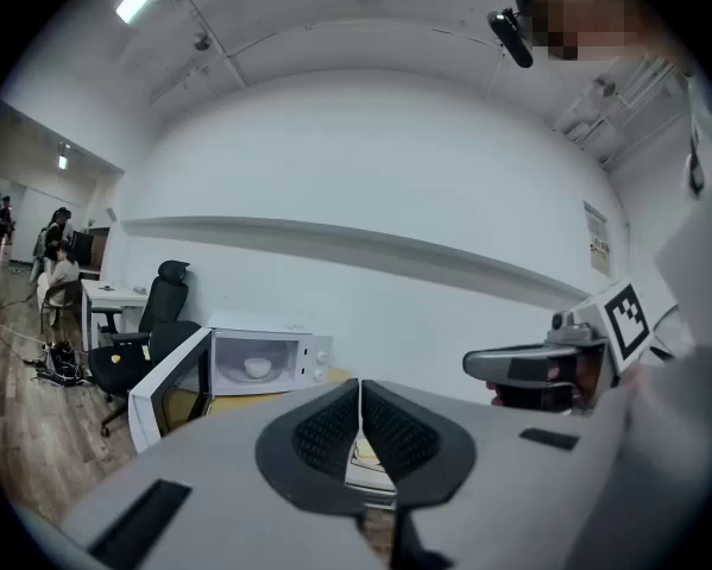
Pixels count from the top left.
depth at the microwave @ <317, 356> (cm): 65.0
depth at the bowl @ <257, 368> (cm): 58.9
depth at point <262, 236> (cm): 109.4
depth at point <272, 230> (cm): 108.9
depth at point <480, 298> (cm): 93.9
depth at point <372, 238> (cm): 95.9
